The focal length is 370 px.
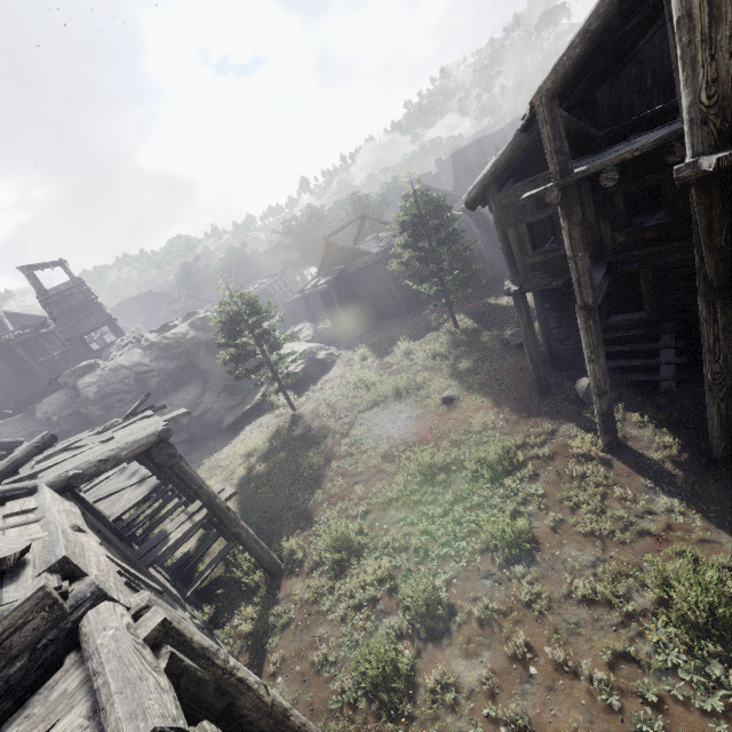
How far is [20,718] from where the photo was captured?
3.17 m

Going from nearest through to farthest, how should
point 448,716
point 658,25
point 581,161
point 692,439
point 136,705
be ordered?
point 136,705, point 448,716, point 581,161, point 692,439, point 658,25

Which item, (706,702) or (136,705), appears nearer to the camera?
(136,705)

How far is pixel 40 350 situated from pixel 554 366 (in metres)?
43.9

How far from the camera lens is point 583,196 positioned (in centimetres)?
955

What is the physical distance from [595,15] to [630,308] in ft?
37.9

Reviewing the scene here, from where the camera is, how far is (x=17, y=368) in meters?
31.9

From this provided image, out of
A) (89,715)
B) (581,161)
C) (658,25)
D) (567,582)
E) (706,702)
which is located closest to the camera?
(89,715)

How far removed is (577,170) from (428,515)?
9.35 meters

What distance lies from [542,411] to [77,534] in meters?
12.9

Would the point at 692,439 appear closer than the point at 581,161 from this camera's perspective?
No

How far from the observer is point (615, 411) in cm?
1148

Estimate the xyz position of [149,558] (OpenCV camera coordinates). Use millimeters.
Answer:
(-5302, 4714, 8953)

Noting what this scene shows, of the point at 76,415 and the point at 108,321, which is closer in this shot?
the point at 76,415

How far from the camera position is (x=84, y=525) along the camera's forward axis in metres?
6.32

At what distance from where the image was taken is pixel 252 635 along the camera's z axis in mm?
9375

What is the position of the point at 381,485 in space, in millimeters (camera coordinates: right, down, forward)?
(536, 4151, 12711)

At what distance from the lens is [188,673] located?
425 cm

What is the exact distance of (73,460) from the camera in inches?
334

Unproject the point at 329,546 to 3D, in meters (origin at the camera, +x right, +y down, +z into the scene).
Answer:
(-1.06, 5.32, 10.81)

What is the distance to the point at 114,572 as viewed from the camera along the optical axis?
5.88 metres

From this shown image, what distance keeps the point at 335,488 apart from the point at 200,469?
9742mm

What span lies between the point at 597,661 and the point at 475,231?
3247 cm
